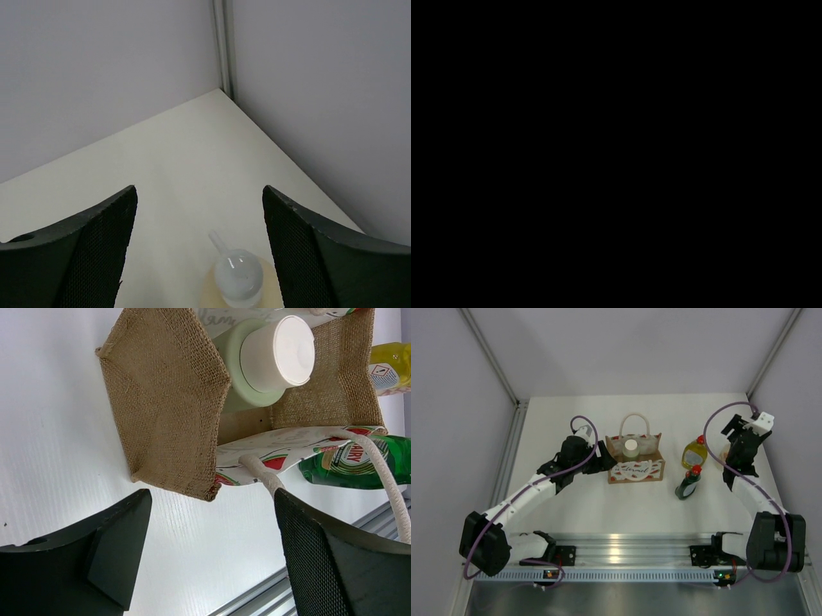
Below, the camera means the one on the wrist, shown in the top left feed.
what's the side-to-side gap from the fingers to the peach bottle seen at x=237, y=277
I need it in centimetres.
2.3 to the right

